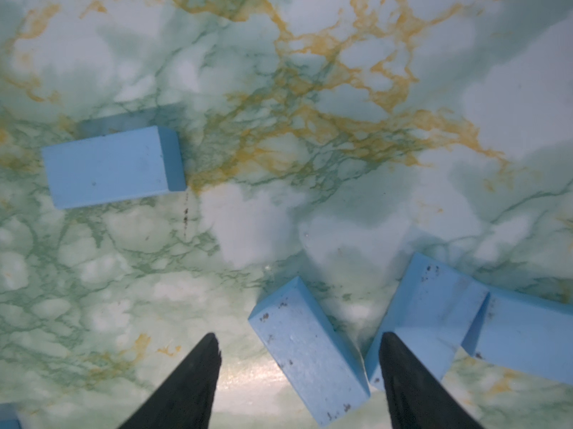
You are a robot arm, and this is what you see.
Question: What move in the gripper's own frame would carry the fingertips to the light blue block at (436, 302)? Say it as you would aloud.
Answer: Right six centimetres, up one centimetre, forward one centimetre.

